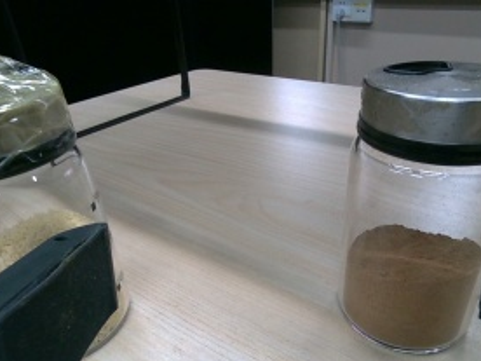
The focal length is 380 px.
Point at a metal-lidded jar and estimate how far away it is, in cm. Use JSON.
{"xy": [447, 110], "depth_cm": 10.9}
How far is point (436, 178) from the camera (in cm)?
11.9
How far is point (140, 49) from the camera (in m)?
1.113
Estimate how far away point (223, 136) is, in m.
0.388
